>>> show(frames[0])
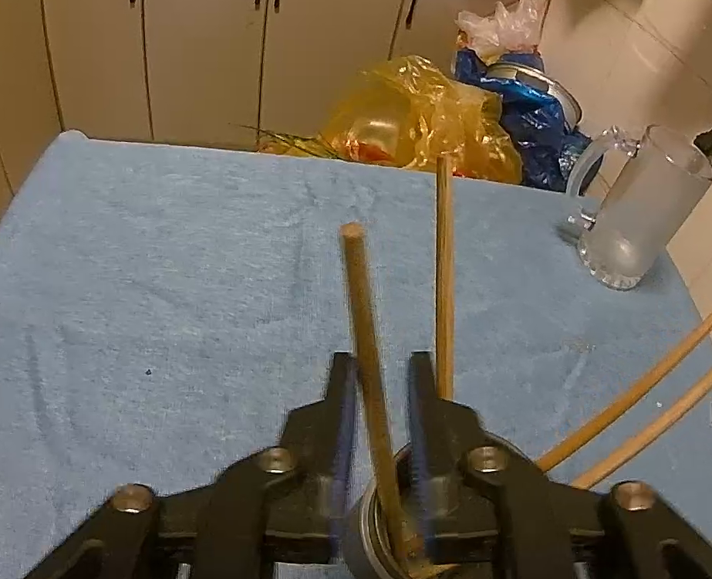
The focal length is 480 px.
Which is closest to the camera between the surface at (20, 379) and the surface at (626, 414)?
the surface at (20, 379)
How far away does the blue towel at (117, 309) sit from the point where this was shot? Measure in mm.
approx. 320 millimeters
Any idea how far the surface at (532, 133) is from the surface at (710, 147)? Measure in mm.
approx. 336 millimeters
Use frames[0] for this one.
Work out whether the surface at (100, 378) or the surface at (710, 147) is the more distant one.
the surface at (710, 147)
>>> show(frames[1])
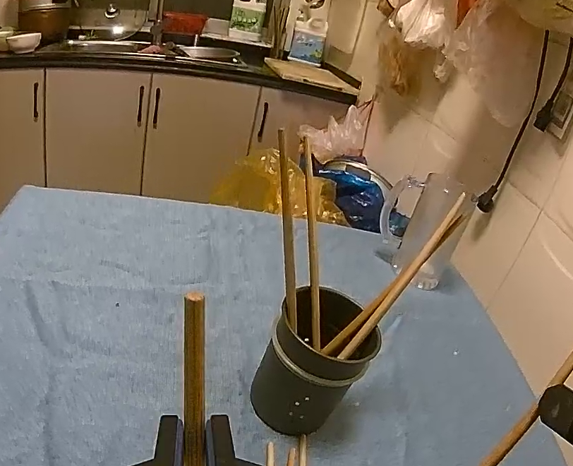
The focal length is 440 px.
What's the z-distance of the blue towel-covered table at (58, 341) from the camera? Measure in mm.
approx. 344 millimeters
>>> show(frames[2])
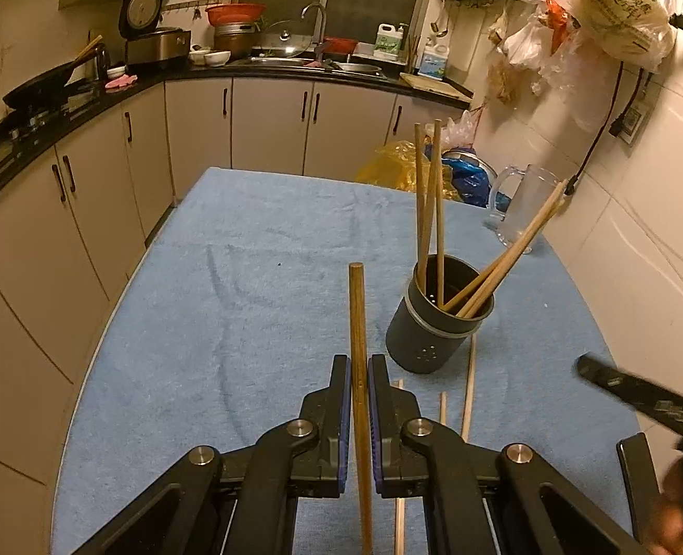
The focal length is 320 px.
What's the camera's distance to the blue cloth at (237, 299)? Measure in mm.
approx. 352 millimeters
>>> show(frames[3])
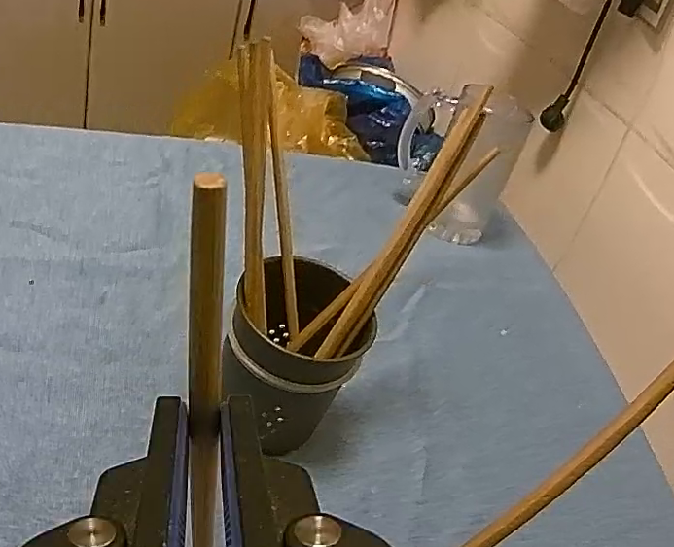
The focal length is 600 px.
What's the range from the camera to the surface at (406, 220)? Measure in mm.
approx. 325 millimeters
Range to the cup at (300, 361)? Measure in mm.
approx. 307 millimeters
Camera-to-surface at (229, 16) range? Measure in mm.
approx. 1387 millimeters
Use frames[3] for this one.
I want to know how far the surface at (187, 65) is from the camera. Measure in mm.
approx. 1451 millimeters
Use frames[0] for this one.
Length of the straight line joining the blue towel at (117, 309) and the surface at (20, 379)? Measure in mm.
approx. 93 millimeters
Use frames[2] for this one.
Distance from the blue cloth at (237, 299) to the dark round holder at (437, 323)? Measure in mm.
approx. 220 millimeters
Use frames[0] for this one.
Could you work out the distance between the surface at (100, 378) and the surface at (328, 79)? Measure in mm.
approx. 1230 millimeters
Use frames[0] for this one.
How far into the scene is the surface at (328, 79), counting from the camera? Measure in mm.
approx. 1306 millimeters
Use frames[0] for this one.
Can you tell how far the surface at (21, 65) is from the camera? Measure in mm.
approx. 999 millimeters
